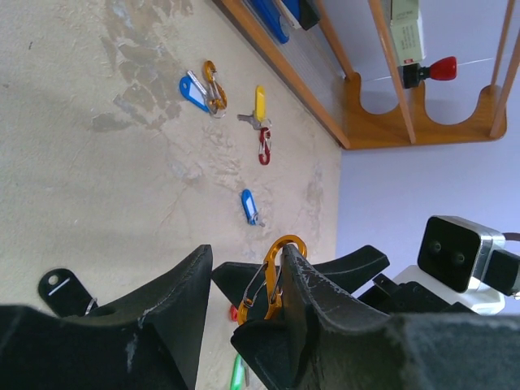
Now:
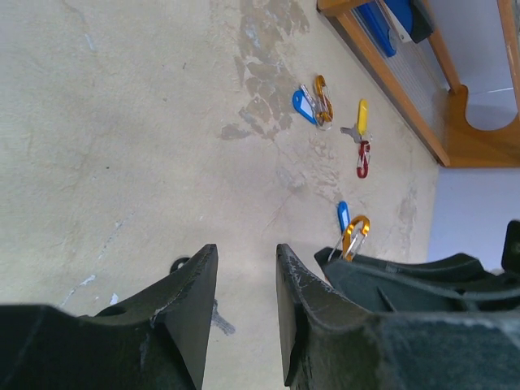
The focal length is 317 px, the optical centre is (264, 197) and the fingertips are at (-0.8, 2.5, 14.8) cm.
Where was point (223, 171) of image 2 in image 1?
[100, 167]
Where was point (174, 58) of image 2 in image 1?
[13, 36]
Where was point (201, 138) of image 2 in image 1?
[66, 131]
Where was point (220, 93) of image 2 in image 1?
[86, 78]
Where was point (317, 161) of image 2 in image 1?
[214, 150]
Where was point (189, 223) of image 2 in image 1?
[60, 229]
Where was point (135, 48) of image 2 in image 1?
out of view
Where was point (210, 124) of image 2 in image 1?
[76, 115]
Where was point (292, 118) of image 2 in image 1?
[181, 106]
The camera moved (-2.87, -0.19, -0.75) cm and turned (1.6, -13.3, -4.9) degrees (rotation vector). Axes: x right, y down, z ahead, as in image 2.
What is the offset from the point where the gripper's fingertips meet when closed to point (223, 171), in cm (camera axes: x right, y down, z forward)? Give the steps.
Match in image 1: (100, 167)
Lens distortion: small
With the camera's turn undone = (100, 167) rotated by (-1.6, 13.3, 4.9) degrees = (187, 168)
Shift in x = 187 - 223 = -36 px
Pixels from centre = 187 - 264 = -77 px
Depth = (focal length × move right - pixels from centre × move ahead) / shift = (317 × (-2.87) - (-77) × (-0.75)) / (-36) = (-909.79 - 57.75) / (-36) = -967.54 / (-36) = 26.9 cm
Right of the camera = (x - centre x) × depth / focal length = (223 - 264) × 26.9 / 317 = -3.5 cm
Down from the camera = (y - centre y) × depth / focal length = (171 - 197) × 26.9 / 317 = -2.2 cm
Offset = (right, down, depth) - fingertips = (-3.5, -2.2, 26.9) - (-0.8, 2.5, 14.8) = (-2.7, -4.7, 12.1) cm
Between the fingers? no
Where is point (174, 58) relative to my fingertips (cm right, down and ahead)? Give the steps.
Match in image 1: (13, 36)
Lens distortion: small
With the camera's turn undone = (13, 36) rotated by (-1.6, 13.3, 4.9) degrees = (129, 52)
Shift in x = 129 - 174 = -45 px
Pixels from centre = 129 - 264 = -135 px
Depth = (focal length × move right - pixels from centre × move ahead) / shift = (317 × (-2.87) - (-135) × (-0.75)) / (-45) = (-909.79 - 101.25) / (-45) = -1011.04 / (-45) = 22.5 cm
Right of the camera = (x - centre x) × depth / focal length = (174 - 264) × 22.5 / 317 = -6.4 cm
Down from the camera = (y - centre y) × depth / focal length = (58 - 197) × 22.5 / 317 = -9.9 cm
Offset = (right, down, depth) - fingertips = (-6.4, -9.9, 22.5) - (-0.8, 2.5, 14.8) = (-5.6, -12.4, 7.7) cm
Between the fingers? no
